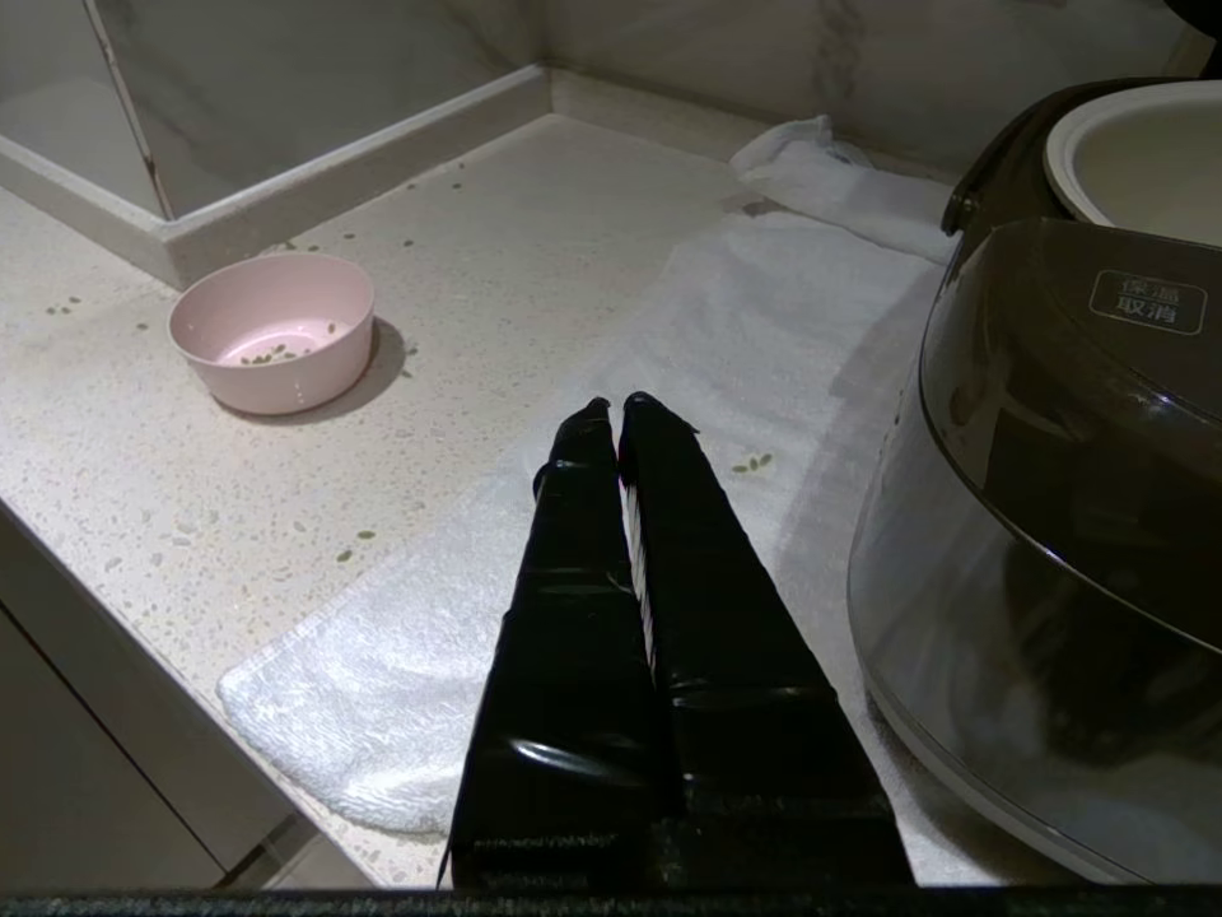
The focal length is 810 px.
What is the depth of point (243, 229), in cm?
59.3
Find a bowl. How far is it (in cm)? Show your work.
Position in the image: (271, 316)
Endpoints: (169, 333), (371, 333)
Size in the image = 371 - 169 = 202 px
True size: about 12.0 cm
Depth = focal length * true size / size in the image = 810 * 12.0 / 202 = 48.1 cm
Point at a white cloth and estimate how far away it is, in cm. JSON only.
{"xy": [769, 339], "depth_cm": 50.7}
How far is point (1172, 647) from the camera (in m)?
0.178
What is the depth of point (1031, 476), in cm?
18.9
